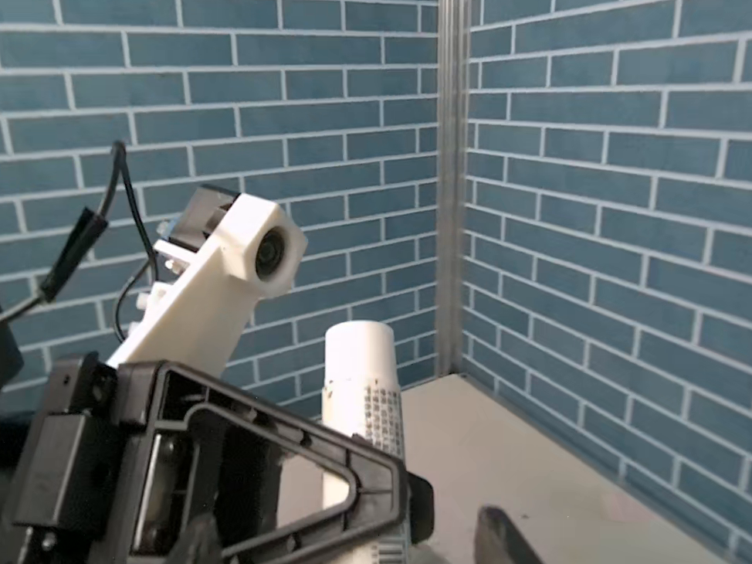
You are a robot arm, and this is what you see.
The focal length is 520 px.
Operator: what's the forward distance to the white tube at (361, 420) from the fingertips along the tool axis
1: 8.1 cm
2: 5.3 cm
Robot: 2
Operator: Is 3 cm more than the distance from the fingertips to the barcode at (388, 563)?
1: No
2: Yes
Robot: 1
Operator: Which way is the white tube at (361, 420) from the fingertips, left or right, and how far, in cm?
Robot: Right 0.8 cm
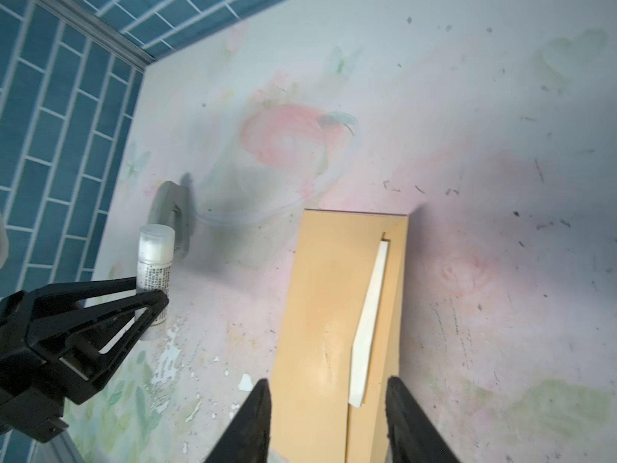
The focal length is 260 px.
Operator: what's the forward distance to the white strip at (369, 321) from the fingertips along the tool axis
1: 25.8 cm
2: 10.9 cm
3: 16.8 cm
Robot: 2
Operator: Which way is the white strip at (369, 321) from the fingertips, left or right, and how far?
1: left 4.0 cm
2: right 4.0 cm
Robot: 2
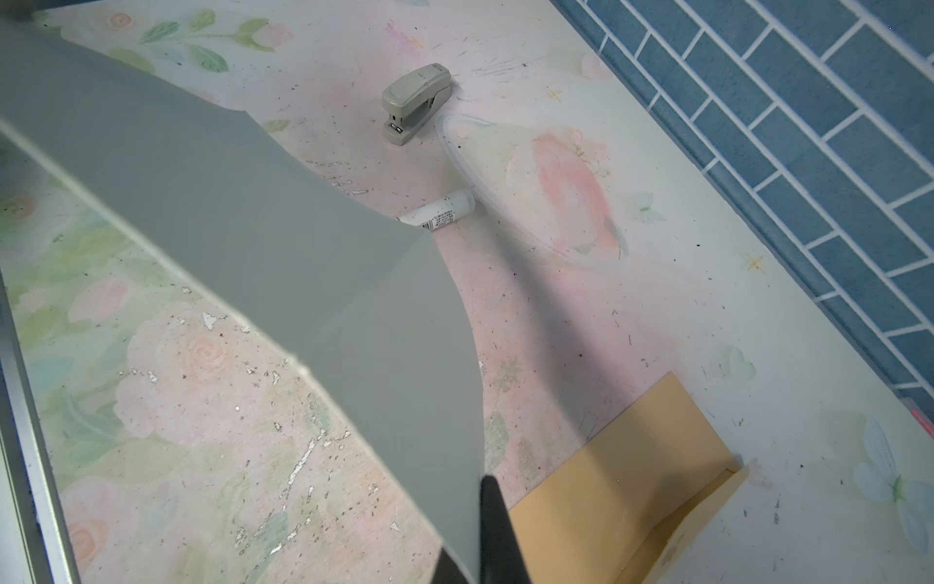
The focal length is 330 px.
Operator: what's the forward distance to the small grey stapler from the fingertips along the tool axis
1: 35.9 cm
2: 58.9 cm
3: 158.6 cm
4: 96.6 cm
Robot: 1
Operator: Which way is the small grey stapler from the fingertips, left or right, and how far?
1: left 5.8 cm
2: right 5.8 cm
Robot: 1
